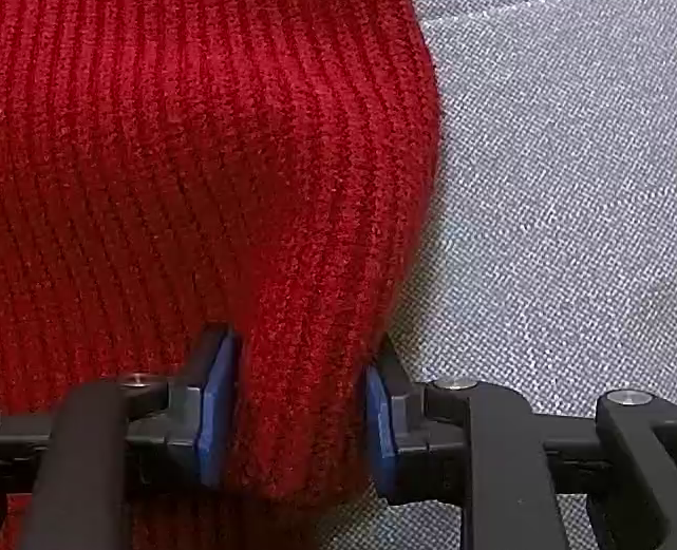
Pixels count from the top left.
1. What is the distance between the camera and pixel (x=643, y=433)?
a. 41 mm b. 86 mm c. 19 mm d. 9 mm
b
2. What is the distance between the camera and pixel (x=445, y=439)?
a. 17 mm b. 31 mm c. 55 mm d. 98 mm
d
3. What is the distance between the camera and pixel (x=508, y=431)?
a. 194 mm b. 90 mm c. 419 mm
b
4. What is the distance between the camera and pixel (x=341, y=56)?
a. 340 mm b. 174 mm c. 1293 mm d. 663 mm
b
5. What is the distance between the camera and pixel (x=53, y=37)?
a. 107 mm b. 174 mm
b
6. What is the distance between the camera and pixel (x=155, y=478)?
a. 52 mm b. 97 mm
b
